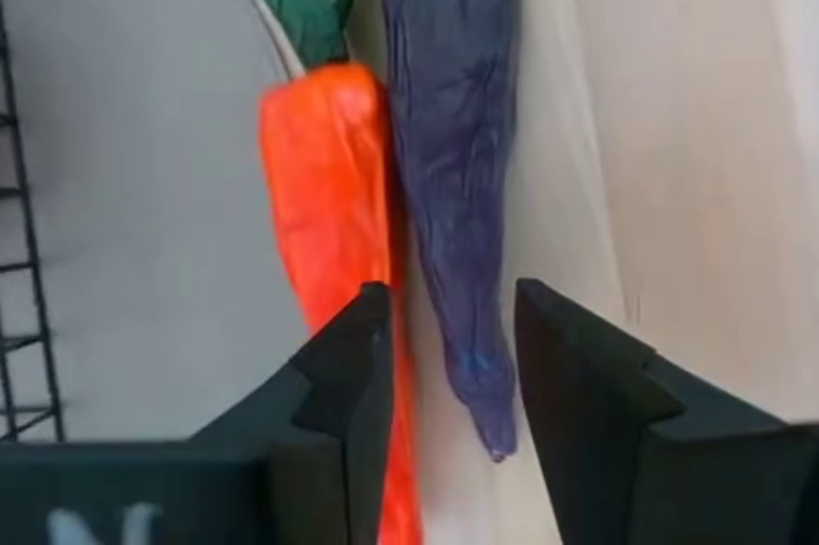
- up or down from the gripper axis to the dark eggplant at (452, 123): Up.
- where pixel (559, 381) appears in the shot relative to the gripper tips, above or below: Below.
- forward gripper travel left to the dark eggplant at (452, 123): 5.1 cm.
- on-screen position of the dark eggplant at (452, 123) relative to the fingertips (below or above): Above.
